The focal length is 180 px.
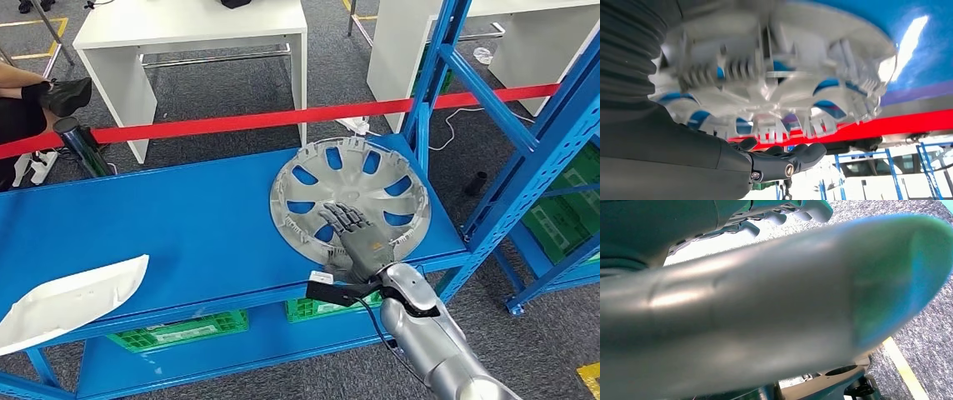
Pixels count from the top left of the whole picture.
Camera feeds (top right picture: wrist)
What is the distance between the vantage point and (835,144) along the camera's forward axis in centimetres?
120.8

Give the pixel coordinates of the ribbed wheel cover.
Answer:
[774,79]
